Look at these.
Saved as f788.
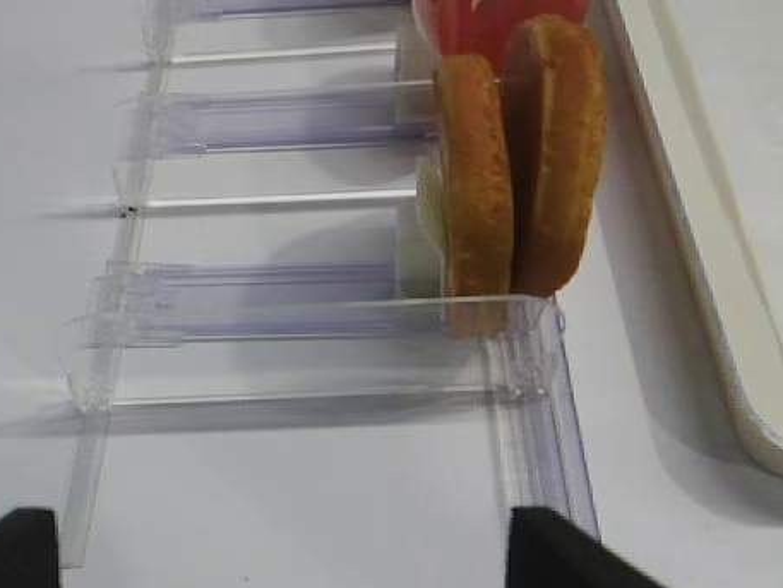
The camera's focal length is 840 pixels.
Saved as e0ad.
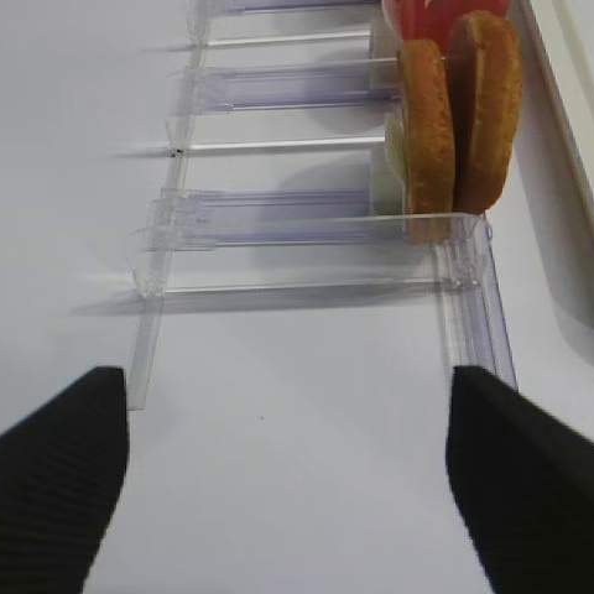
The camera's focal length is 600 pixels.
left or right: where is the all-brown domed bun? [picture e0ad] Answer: right
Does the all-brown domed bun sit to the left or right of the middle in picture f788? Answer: right
